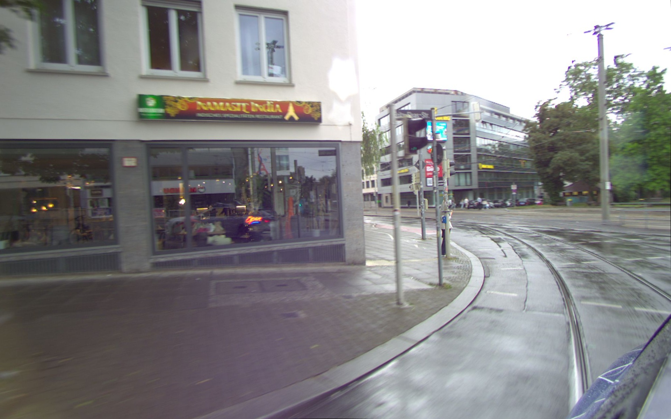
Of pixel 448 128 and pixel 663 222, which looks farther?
pixel 448 128

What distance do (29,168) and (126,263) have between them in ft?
22.2

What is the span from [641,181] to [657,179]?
4.00 feet

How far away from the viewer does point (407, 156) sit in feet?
17.7

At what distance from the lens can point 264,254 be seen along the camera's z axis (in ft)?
27.2

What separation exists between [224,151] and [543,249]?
10.5 metres

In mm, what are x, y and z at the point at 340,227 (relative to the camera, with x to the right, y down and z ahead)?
(242, 545, 8904)

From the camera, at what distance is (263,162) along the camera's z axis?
11.5m

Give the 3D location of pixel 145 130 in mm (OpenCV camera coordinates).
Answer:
(-3973, -1544, 7443)

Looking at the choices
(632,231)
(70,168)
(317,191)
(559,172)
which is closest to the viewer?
(317,191)

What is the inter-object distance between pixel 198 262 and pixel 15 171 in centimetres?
704

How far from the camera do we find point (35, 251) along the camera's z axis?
6834 mm

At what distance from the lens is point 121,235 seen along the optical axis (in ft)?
23.9

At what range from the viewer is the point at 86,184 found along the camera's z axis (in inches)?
414

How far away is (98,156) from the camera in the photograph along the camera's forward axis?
8313mm

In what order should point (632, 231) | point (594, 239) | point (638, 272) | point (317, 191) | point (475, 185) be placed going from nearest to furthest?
point (638, 272) < point (317, 191) < point (594, 239) < point (632, 231) < point (475, 185)

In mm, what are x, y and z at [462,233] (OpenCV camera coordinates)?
(6934, 1425, 18320)

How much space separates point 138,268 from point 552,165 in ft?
168

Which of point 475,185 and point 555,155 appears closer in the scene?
point 555,155

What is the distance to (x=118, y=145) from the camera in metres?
7.28

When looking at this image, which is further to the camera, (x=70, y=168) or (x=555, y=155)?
(x=555, y=155)

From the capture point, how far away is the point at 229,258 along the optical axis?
26.3ft

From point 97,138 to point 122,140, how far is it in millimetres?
445
